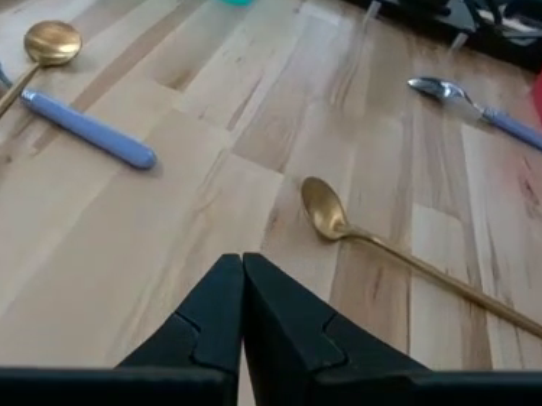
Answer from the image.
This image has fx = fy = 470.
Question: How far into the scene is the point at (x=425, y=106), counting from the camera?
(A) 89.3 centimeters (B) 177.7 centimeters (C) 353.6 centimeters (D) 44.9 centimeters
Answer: (D)

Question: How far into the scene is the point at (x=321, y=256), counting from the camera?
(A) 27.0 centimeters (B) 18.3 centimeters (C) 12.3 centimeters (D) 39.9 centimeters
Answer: (A)

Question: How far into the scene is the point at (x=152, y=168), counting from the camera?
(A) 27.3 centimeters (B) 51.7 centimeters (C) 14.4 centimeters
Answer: (A)

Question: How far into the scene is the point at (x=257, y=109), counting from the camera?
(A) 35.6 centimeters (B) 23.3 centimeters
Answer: (A)

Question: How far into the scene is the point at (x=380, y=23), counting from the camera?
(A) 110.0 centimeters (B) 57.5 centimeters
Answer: (B)

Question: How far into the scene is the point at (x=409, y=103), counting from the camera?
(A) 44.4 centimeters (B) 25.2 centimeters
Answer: (A)

